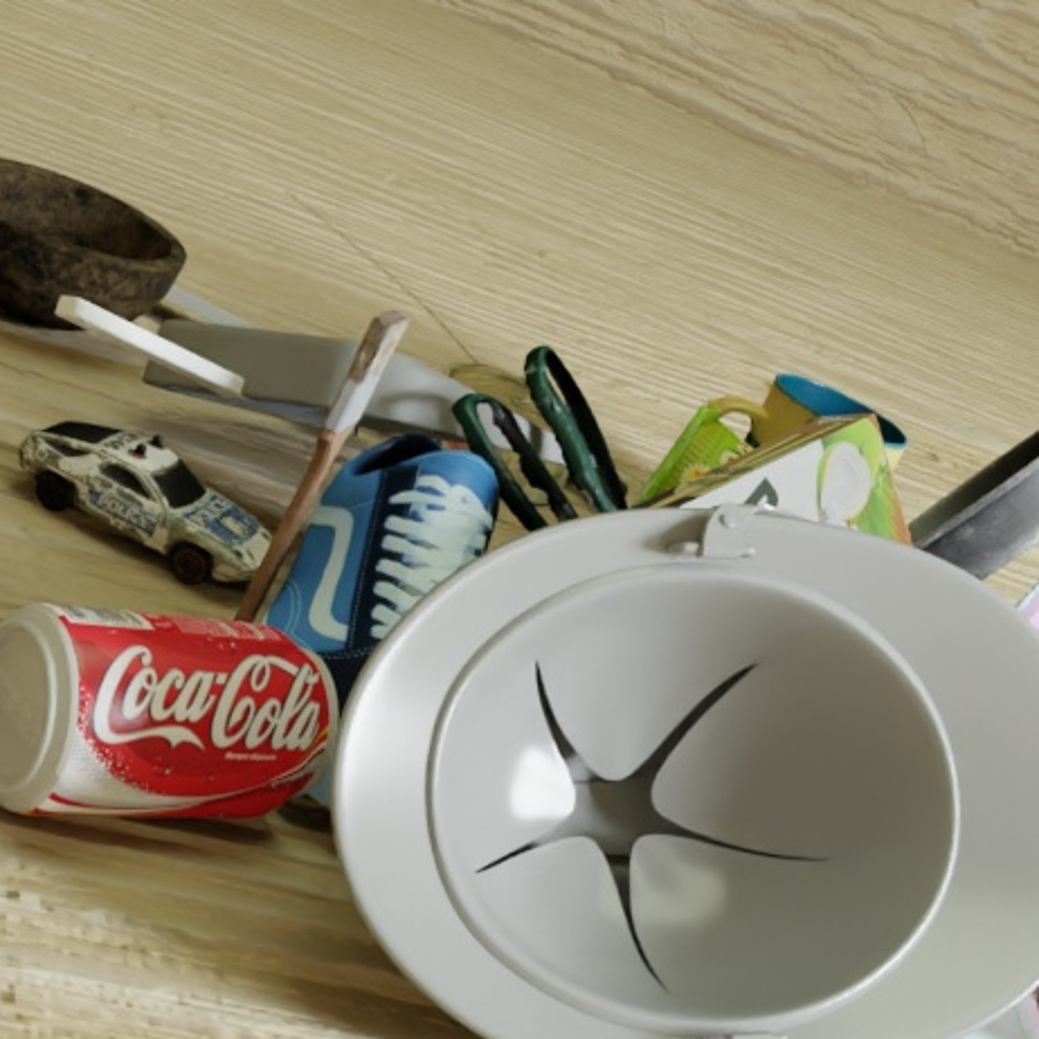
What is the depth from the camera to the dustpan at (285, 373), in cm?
92.1
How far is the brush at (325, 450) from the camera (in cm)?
77.8
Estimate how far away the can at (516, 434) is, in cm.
112.1
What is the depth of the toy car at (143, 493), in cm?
84.1
